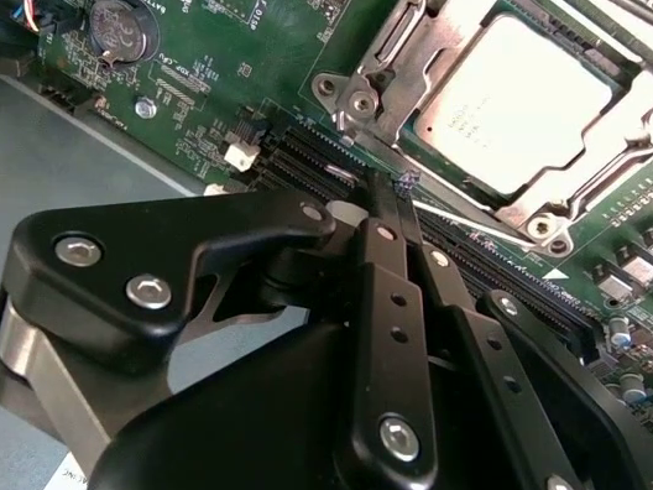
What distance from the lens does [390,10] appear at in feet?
0.443

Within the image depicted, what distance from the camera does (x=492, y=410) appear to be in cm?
7.6

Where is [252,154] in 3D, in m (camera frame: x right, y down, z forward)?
(-0.023, -0.029, 0.156)

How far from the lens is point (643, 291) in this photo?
0.165 metres

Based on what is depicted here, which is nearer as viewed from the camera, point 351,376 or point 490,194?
point 351,376

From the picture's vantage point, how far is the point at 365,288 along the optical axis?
0.298 feet

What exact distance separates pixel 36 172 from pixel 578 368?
0.552 feet

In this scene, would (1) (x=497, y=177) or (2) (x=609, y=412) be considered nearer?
(2) (x=609, y=412)

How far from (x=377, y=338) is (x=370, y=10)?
0.100 m

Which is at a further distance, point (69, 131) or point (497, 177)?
point (69, 131)

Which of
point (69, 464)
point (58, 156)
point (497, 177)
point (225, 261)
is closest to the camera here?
point (225, 261)

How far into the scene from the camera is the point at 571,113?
13.0 cm

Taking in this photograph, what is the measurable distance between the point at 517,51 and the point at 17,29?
7.12 inches

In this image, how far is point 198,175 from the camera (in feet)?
0.625

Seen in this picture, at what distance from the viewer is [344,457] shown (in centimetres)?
6.2

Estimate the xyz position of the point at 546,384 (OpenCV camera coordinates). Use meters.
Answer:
(0.046, 0.029, 0.101)

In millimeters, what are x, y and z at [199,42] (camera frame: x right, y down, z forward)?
(-41, -65, 157)

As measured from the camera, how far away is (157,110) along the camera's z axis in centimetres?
17.8

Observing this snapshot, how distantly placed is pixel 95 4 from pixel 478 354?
153mm

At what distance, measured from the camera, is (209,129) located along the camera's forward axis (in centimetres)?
17.6

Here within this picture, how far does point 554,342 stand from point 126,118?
16.3 cm

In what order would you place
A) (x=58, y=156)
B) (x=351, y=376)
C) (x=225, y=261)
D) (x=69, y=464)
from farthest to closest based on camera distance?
(x=58, y=156), (x=69, y=464), (x=225, y=261), (x=351, y=376)

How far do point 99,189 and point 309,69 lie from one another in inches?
3.28
